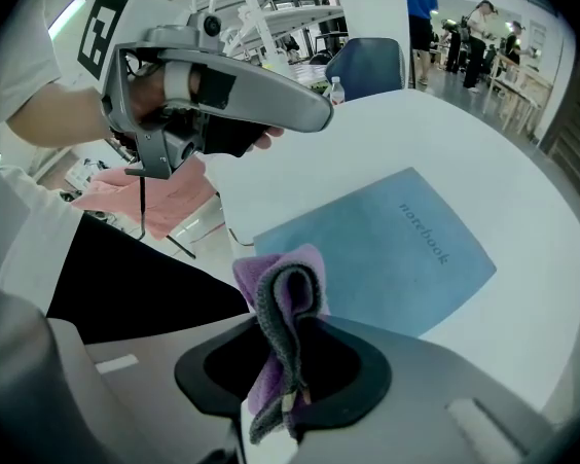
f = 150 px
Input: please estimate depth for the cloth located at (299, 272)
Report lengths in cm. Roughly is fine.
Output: 9 cm
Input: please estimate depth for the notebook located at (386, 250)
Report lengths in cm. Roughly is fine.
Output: 13 cm
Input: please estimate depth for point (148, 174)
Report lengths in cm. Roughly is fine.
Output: 11 cm
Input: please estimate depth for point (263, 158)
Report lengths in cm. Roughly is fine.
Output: 26 cm
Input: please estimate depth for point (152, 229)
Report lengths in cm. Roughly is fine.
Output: 75 cm
